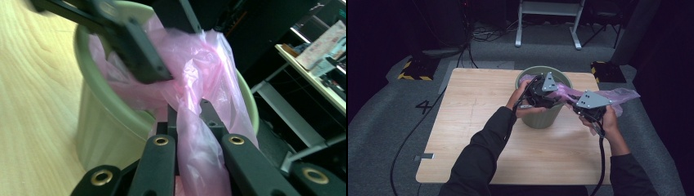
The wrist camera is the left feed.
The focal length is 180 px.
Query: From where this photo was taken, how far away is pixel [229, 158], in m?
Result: About 0.060 m.
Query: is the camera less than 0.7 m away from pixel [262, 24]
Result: No.
